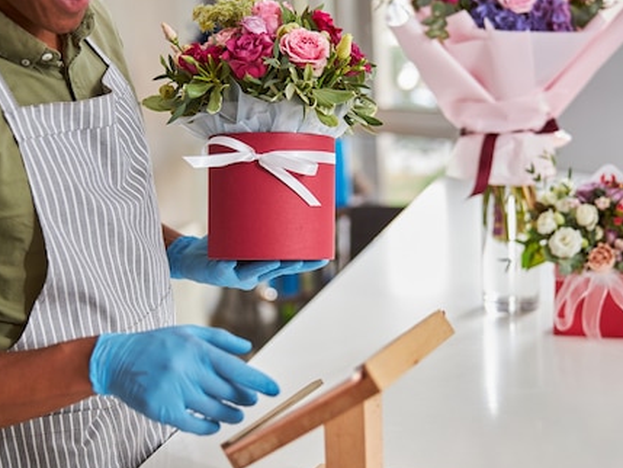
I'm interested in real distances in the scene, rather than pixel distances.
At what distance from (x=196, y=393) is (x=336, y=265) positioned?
440 cm

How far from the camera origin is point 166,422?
3.94ft

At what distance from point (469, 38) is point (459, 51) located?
0.03 m

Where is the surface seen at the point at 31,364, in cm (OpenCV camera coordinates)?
(-32, 15, 125)

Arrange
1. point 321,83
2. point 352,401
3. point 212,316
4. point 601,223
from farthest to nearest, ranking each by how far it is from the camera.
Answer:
point 212,316 > point 601,223 > point 321,83 > point 352,401

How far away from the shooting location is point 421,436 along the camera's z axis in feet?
4.89

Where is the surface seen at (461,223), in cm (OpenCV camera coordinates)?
(43, -3, 309)

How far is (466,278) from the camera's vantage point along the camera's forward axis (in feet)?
8.11

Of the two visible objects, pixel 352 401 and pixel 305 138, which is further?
pixel 305 138

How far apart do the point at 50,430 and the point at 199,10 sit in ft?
2.06

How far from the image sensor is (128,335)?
1238mm

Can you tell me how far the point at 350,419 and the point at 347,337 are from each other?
0.87 meters

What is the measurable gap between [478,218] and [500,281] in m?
0.93

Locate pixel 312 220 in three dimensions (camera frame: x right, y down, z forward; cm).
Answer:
(0, -2, 153)

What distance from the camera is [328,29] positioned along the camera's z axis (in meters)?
1.49

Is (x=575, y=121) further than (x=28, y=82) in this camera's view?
Yes

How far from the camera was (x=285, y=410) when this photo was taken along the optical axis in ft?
3.76

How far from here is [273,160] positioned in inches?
58.4

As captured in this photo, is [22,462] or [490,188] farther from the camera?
[490,188]

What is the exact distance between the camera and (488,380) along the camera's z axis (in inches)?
68.9

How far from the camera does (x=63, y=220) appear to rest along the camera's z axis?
1.43 metres

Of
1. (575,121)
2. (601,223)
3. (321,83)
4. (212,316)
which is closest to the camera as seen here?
(321,83)

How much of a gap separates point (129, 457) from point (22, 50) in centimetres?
59
